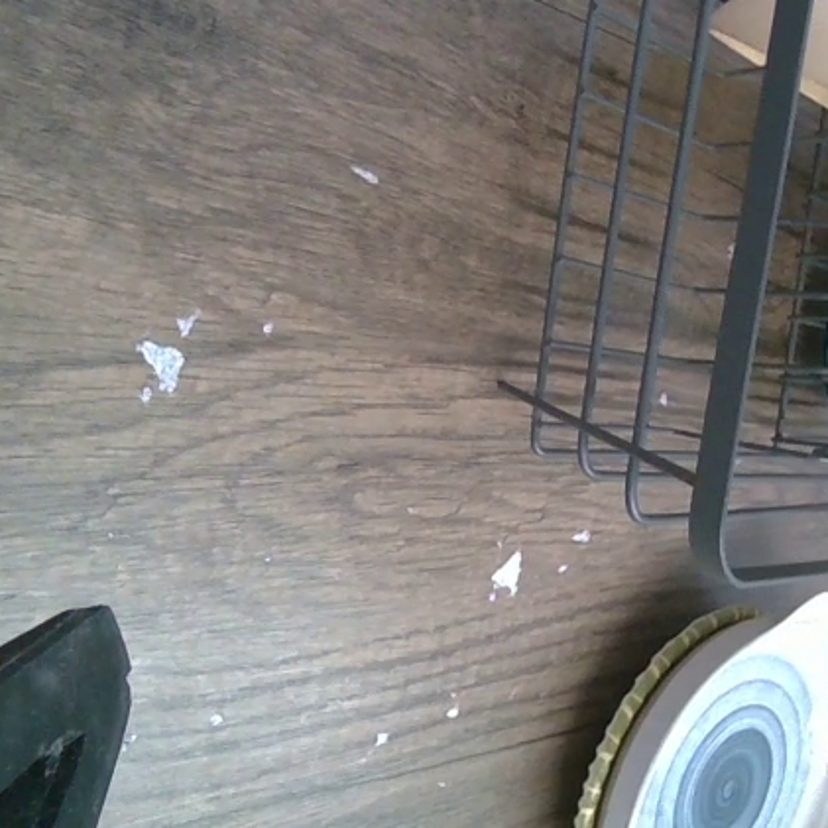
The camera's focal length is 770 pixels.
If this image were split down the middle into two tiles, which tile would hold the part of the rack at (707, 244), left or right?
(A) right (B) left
A
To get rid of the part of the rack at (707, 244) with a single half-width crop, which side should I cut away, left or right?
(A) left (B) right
B
